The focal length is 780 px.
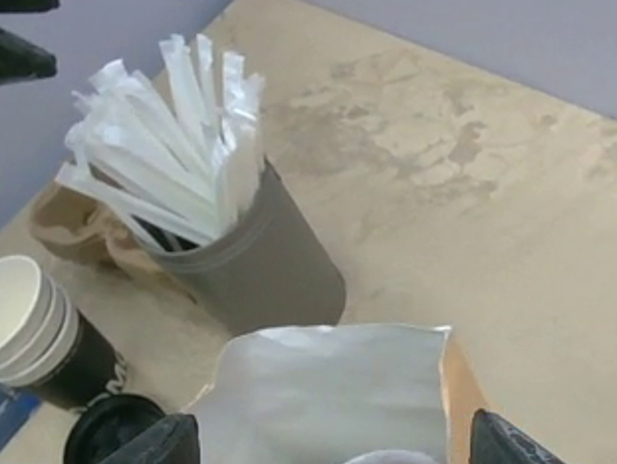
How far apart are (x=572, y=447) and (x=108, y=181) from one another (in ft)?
1.169

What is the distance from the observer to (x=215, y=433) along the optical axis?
0.316 meters

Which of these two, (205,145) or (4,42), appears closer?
(4,42)

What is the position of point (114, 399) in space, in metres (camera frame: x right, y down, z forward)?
(-0.160, 0.138, 0.636)

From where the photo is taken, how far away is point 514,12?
0.648 metres

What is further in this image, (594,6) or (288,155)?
(288,155)

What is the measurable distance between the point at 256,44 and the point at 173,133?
0.377m

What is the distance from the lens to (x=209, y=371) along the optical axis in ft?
2.140

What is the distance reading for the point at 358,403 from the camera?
13.26 inches

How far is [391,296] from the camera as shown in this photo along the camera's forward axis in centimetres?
62.6

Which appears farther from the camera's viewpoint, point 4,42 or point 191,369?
point 191,369

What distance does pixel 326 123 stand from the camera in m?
0.774

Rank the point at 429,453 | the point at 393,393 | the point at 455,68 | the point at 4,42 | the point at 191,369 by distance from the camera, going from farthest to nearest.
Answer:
the point at 455,68 > the point at 191,369 > the point at 4,42 > the point at 429,453 > the point at 393,393

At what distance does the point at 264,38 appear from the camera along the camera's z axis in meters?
0.892

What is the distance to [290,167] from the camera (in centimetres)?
75.8

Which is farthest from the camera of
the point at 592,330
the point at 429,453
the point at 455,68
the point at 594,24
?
the point at 455,68

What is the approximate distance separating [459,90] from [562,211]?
17.5 cm

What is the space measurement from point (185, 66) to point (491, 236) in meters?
0.267

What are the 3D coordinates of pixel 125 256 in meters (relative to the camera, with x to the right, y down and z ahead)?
(-0.153, 0.022, 0.667)

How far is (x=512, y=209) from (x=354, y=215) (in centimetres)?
13.8

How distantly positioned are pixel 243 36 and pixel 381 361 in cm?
66.6

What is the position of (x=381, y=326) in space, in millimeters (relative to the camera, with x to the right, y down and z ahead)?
(28, 36, 296)

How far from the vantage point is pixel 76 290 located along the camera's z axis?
0.774 meters
